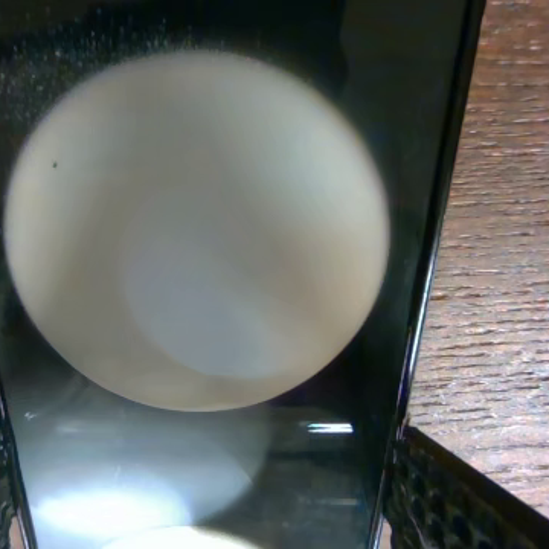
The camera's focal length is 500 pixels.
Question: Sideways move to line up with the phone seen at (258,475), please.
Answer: 1.0 cm to the right to line up with the phone.

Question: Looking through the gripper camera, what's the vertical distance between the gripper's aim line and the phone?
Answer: Roughly 0.2 cm down.

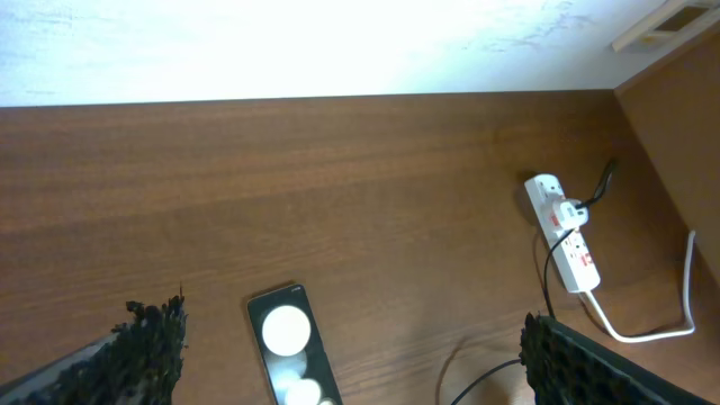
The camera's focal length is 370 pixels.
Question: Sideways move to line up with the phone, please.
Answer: 8.2 cm to the left to line up with the phone.

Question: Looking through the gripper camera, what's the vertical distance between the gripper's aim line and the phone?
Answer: Roughly 26.7 cm down.

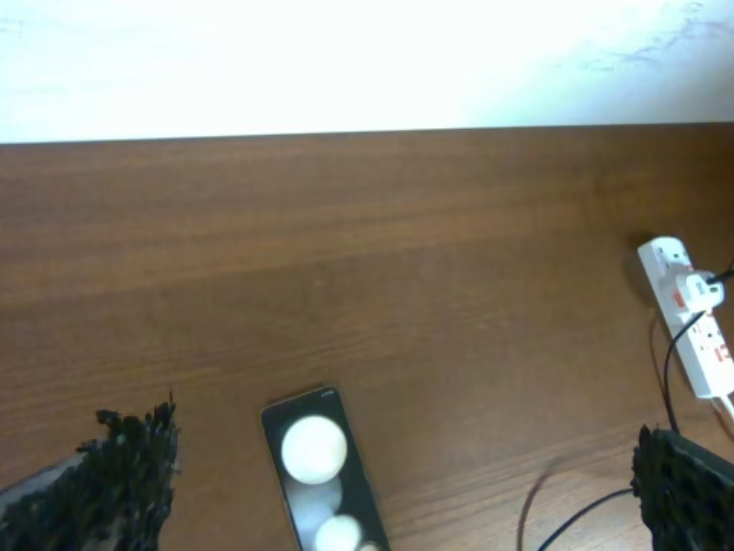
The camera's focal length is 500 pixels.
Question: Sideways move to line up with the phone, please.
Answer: 7.2 cm to the left to line up with the phone.

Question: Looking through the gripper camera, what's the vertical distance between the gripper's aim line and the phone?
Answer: Roughly 28.8 cm down.

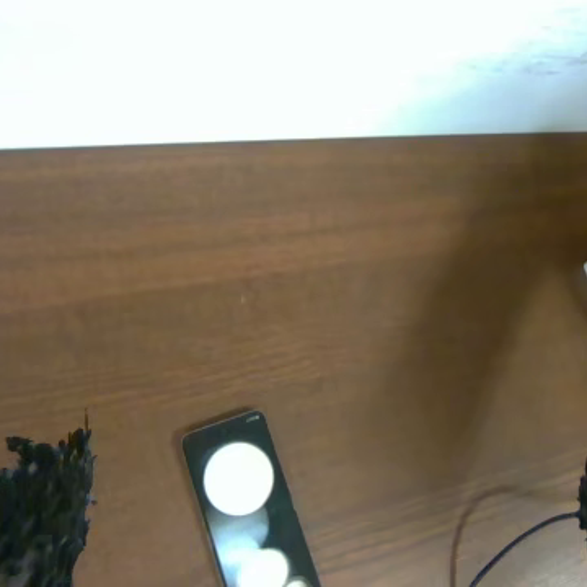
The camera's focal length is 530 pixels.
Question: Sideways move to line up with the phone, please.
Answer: 7.2 cm to the left to line up with the phone.

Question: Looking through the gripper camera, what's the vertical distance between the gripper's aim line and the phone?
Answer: Roughly 28.8 cm down.

